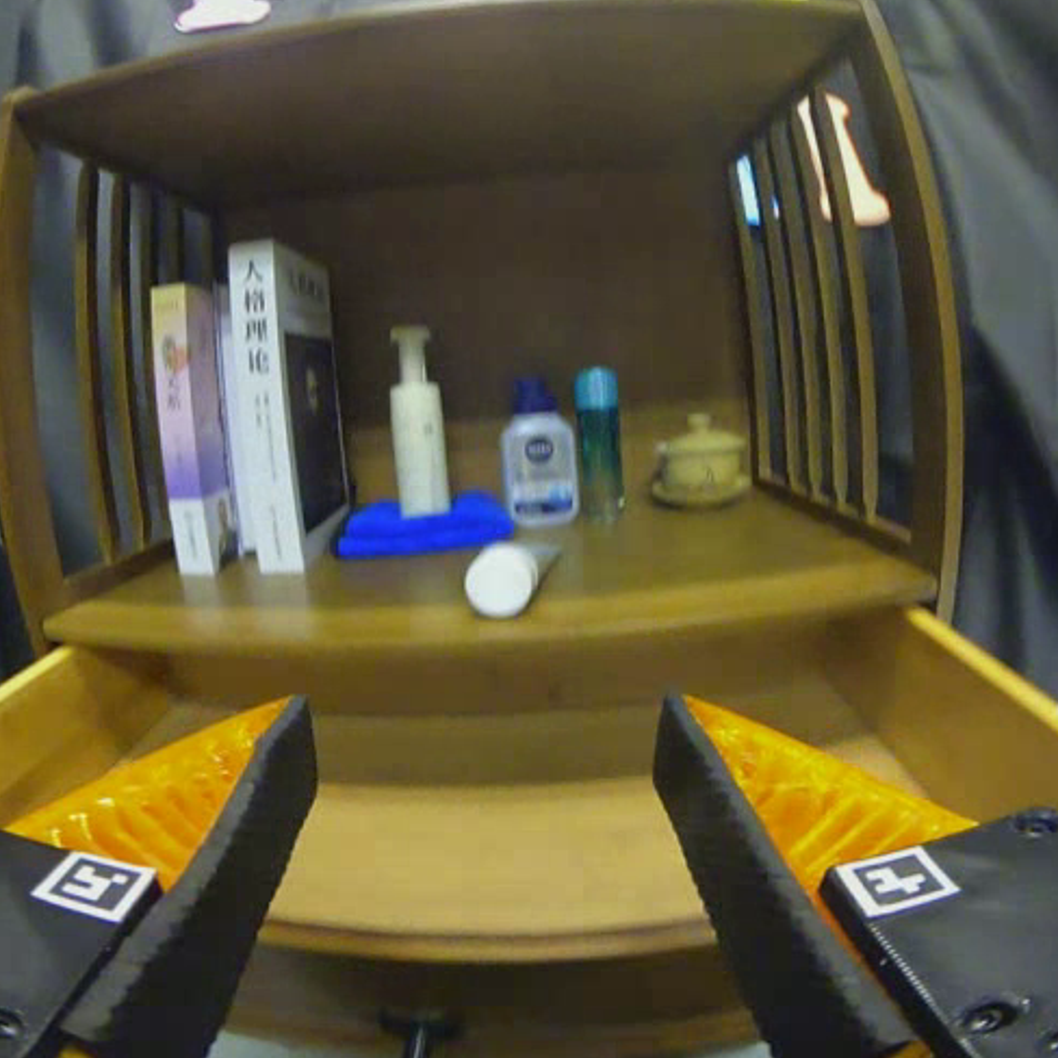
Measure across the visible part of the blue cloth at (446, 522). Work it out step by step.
Real size ~ 12.9 cm
Endpoints: (341, 533), (507, 517)
Size in the image = sqrt((507 - 341)**2 + (533 - 517)**2) = 167 px
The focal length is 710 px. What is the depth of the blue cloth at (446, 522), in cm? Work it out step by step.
Depth = focal length * real size / size in the image = 710 * 12.9 / 167 = 54.8 cm
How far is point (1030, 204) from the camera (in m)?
0.896
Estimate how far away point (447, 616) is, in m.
0.382
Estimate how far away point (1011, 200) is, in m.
0.926
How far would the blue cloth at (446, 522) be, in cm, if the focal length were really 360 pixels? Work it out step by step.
Depth = focal length * real size / size in the image = 360 * 12.9 / 167 = 27.8 cm
